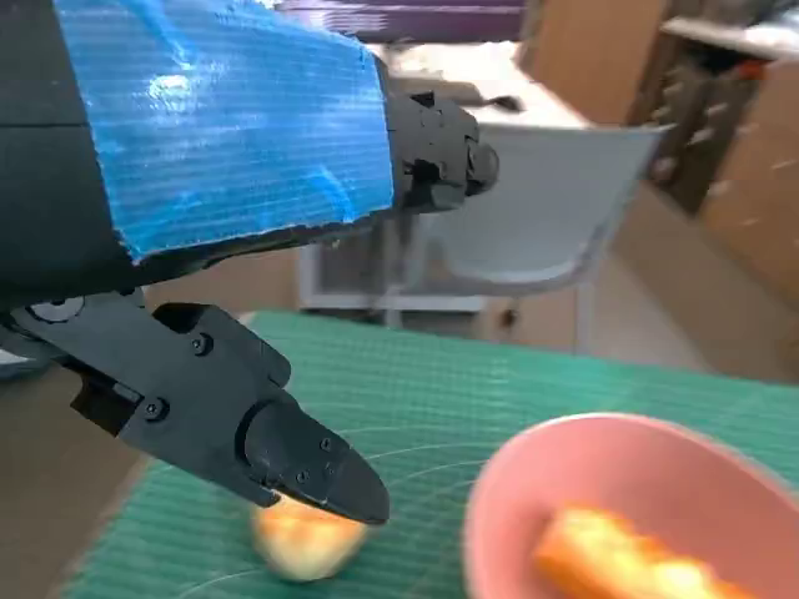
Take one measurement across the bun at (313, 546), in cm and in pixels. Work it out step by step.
Actual size ≈ 6.0 cm
Edge pixels: (254, 525), (347, 559)
Size in pixels = sqrt((347 - 254)^2 + (559 - 525)^2) = 99 px
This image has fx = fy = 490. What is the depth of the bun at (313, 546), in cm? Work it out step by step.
Depth = focal length * actual size / size in pixels = 490 * 6.0 / 99 = 29.7 cm
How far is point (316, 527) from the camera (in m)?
0.283
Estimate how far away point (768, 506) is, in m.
0.263
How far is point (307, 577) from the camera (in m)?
0.283
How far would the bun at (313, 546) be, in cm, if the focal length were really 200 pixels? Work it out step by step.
Depth = focal length * actual size / size in pixels = 200 * 6.0 / 99 = 12.1 cm
